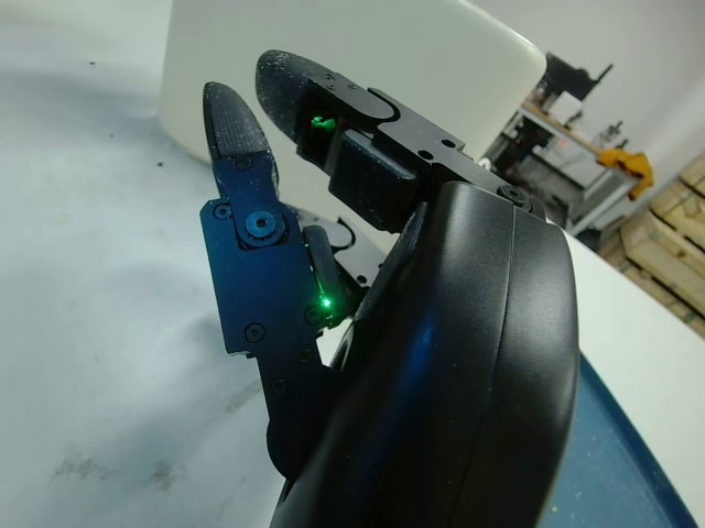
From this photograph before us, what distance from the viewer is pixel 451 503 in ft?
0.149

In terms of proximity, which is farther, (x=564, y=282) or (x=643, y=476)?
(x=643, y=476)

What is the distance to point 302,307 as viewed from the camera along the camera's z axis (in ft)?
0.237

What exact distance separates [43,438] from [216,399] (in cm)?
6.3

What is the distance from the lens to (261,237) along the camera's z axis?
0.073 meters

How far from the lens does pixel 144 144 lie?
10.37 inches

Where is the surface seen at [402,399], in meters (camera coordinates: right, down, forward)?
(0.009, 0.021, 0.050)

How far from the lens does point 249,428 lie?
5.99 inches

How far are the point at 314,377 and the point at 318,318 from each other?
0.012 m

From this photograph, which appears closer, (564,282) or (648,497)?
(564,282)

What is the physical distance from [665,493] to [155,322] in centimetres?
34.6

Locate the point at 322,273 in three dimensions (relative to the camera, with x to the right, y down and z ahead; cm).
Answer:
(-0.5, 0.3, 7.7)

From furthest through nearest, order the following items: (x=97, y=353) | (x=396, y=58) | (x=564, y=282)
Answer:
(x=396, y=58)
(x=97, y=353)
(x=564, y=282)

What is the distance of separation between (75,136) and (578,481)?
1.353ft

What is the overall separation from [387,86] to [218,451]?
222 mm

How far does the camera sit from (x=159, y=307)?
175 millimetres

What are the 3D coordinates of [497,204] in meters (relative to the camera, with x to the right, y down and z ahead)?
(0.033, -0.012, 0.071)

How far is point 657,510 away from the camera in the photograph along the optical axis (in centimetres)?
21.3

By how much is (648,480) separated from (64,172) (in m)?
0.450

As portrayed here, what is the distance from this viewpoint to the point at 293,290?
2.86 inches

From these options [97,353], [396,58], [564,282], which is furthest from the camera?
[396,58]

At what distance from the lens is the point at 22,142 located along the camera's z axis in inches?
8.40

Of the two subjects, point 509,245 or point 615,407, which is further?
point 615,407
